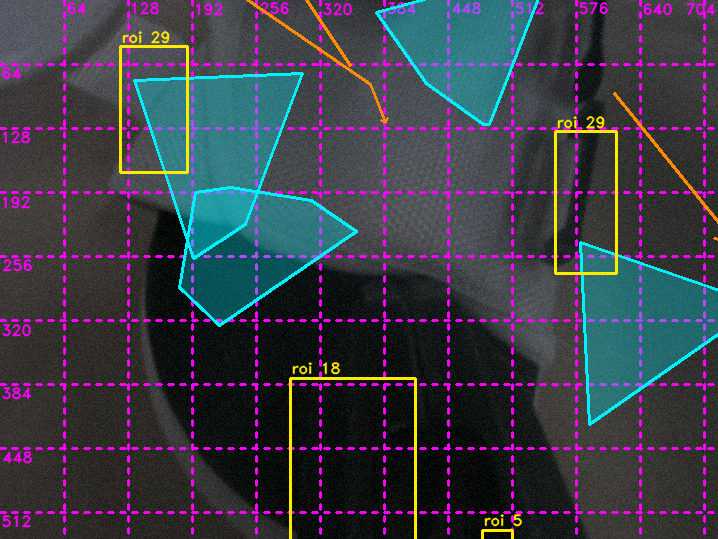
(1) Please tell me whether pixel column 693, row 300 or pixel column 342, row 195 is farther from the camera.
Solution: Pixel column 693, row 300.
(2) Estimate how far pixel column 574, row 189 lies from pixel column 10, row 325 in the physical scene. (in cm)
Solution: Roughly 14.2 cm.
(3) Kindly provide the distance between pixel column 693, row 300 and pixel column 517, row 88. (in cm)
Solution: Roughly 8.2 cm.
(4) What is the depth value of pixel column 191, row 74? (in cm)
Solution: Roughly 11.5 cm.
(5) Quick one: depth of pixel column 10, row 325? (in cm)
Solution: Roughly 10.9 cm.
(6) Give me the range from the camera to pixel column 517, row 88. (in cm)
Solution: Roughly 11.8 cm.
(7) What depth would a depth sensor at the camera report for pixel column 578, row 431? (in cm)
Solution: Roughly 10.2 cm.
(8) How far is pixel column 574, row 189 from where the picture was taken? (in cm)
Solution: Roughly 10.2 cm.
